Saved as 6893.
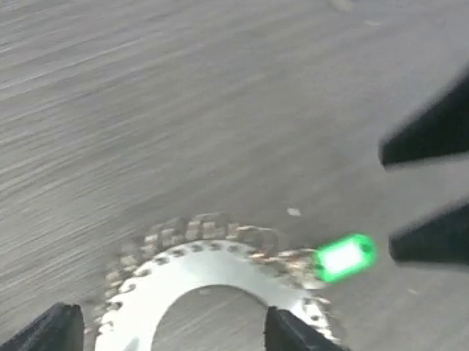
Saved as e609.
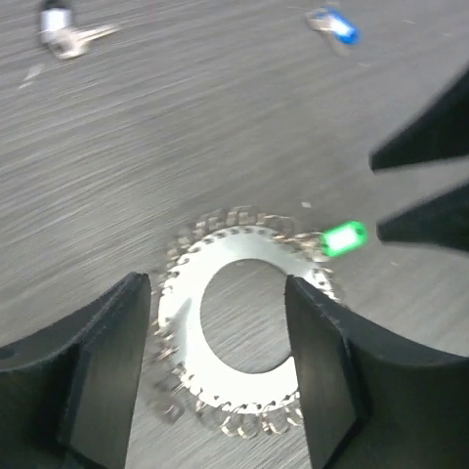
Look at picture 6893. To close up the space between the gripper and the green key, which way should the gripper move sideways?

right

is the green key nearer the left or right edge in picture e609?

right

